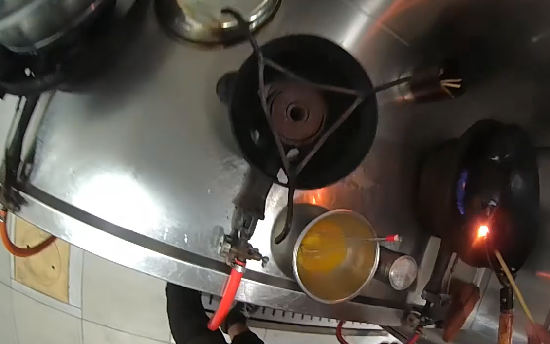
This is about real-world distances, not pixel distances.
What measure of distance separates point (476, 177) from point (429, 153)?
0.373 ft

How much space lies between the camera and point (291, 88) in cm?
43.5

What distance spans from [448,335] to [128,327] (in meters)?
1.18

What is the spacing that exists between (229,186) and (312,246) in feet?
0.56

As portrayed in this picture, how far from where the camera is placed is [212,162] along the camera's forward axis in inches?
18.68

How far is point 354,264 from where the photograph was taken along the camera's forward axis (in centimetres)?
49.9

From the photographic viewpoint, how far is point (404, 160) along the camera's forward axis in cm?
54.8

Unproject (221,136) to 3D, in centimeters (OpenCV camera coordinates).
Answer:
(-8.8, -5.6, 47.5)

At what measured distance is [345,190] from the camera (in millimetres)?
534

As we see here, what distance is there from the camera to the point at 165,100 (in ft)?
1.49

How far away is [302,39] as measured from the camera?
19.26 inches

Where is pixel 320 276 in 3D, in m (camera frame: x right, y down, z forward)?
(0.073, 0.178, 0.488)

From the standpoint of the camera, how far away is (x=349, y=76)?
0.43m

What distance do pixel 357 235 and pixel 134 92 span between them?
449 mm

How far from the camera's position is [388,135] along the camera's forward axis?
0.55 meters

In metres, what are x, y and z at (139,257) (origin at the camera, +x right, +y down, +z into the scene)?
(-0.221, 0.123, 0.424)
